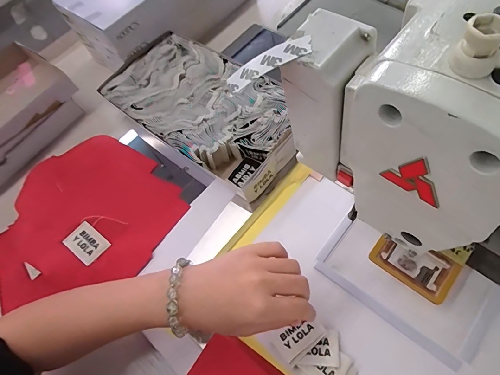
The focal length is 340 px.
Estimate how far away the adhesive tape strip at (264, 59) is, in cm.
21.1
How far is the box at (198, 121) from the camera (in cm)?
49.9
